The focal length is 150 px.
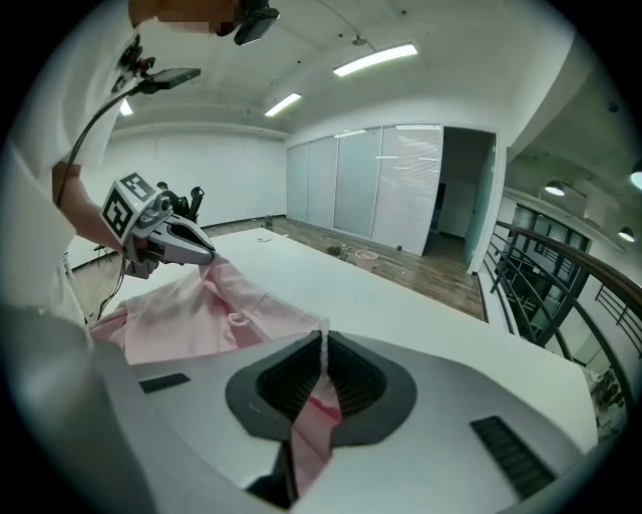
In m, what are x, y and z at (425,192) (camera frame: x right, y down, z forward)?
(1.785, -1.238, 2.268)

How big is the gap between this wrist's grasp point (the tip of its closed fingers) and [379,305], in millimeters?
168

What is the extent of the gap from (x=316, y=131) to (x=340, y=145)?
99.1 centimetres

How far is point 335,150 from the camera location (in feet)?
10.360

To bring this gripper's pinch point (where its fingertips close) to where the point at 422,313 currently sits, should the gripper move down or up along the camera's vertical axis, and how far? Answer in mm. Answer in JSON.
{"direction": "down", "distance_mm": 36}

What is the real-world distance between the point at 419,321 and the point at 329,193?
12.866ft

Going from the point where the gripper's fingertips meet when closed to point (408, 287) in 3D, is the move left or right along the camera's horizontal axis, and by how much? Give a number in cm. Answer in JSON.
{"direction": "right", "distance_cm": 100.8}

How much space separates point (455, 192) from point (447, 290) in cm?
430.8

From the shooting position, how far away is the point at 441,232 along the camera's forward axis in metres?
4.481

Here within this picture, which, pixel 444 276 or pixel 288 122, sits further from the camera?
pixel 288 122

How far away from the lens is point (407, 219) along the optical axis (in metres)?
2.644

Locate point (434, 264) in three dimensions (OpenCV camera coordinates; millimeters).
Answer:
(1898, 61, 2293)

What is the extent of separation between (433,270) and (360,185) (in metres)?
2.286

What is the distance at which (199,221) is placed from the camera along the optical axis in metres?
3.380

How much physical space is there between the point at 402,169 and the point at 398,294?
3.077 m

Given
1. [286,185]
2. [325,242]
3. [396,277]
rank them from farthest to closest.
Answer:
[286,185]
[325,242]
[396,277]

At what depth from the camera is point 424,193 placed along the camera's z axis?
2284mm

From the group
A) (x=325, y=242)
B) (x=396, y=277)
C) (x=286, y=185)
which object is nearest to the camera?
(x=396, y=277)

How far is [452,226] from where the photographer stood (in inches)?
163.67

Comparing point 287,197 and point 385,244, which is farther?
point 287,197

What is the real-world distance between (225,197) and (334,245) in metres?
3.575

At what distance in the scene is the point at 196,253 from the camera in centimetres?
17.8

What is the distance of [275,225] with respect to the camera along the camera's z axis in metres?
4.024

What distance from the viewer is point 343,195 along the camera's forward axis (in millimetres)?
3423

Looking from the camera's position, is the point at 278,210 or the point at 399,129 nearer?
the point at 399,129

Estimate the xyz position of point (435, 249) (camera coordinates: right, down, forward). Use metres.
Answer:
(2.520, -0.267, 3.004)

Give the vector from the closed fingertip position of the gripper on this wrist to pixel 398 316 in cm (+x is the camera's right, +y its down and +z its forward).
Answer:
(12.3, 3.6, 11.2)
